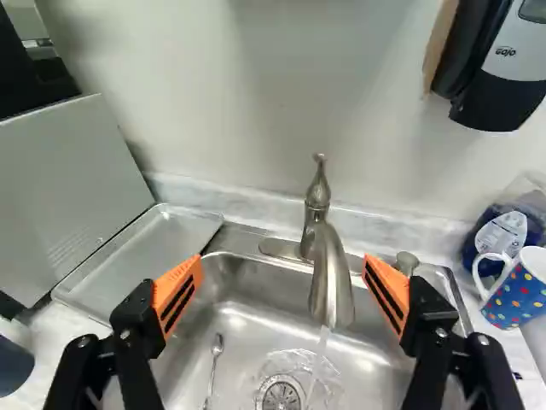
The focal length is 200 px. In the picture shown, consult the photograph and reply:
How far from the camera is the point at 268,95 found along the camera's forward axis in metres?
0.387

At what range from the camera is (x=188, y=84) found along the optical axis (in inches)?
16.40

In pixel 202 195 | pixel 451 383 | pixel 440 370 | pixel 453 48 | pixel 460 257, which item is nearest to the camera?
pixel 440 370

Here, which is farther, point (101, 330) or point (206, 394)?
point (206, 394)

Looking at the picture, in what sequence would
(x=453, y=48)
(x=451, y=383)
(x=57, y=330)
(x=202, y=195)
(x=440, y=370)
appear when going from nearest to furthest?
(x=440, y=370) → (x=453, y=48) → (x=451, y=383) → (x=57, y=330) → (x=202, y=195)

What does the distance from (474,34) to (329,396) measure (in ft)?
2.153

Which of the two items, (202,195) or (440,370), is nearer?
(440,370)

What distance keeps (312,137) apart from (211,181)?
1.005ft

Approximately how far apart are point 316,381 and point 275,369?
0.095 metres

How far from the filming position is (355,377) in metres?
0.454

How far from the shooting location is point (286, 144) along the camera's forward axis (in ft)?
1.440

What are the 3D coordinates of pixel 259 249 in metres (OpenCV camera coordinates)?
(-0.050, 0.090, 0.494)

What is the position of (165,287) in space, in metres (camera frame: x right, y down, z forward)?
(-0.075, 0.049, 0.133)

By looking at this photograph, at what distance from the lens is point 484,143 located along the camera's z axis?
0.335 meters

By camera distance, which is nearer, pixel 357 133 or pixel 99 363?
pixel 99 363

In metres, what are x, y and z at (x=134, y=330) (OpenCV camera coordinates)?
(-0.076, 0.061, 0.104)

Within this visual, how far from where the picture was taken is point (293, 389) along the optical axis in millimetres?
454

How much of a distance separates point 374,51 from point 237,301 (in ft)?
2.024

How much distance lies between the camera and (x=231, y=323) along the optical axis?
544mm

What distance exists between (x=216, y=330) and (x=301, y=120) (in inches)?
21.73

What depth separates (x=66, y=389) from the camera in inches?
3.07

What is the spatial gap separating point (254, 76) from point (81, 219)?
0.464m

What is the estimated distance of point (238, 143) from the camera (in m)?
0.468
